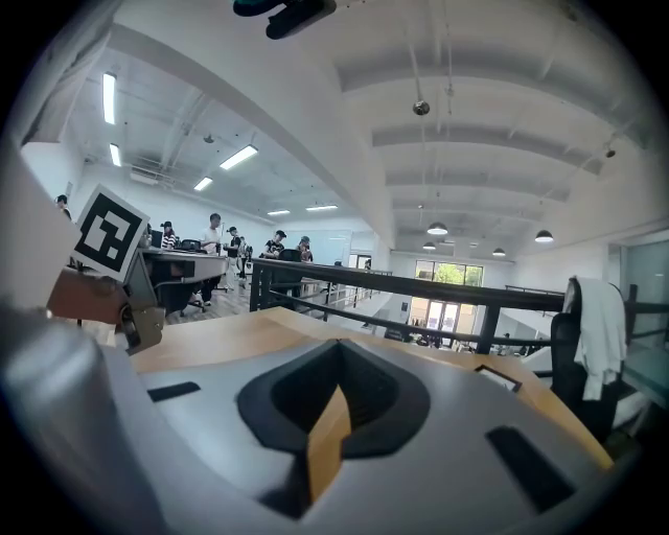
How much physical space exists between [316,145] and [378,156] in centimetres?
248.9

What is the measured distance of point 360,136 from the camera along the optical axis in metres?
2.403

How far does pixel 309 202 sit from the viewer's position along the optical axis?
558.7 centimetres

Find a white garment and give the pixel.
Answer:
(596, 335)

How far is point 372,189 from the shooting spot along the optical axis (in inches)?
127.81

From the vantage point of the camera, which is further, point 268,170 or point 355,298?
point 268,170

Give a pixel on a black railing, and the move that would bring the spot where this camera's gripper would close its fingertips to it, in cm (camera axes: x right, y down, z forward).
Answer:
(417, 287), offset (37.3, 5.9, 56.1)

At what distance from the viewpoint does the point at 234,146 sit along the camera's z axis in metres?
2.931

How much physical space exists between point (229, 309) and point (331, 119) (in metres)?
3.352

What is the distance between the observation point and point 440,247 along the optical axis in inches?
202.03

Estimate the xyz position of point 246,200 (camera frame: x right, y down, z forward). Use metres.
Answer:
(-3.599, -2.506, 5.493)

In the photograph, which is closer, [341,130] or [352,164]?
[341,130]

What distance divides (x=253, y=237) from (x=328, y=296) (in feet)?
16.734

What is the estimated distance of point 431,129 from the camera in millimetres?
2143

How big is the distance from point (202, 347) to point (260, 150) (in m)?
4.412

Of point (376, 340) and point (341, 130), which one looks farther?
point (341, 130)

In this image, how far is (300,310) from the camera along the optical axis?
1985 mm

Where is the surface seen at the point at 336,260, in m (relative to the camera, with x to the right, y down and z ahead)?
(-0.035, -0.089, 5.336)

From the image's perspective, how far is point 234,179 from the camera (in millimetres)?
4555
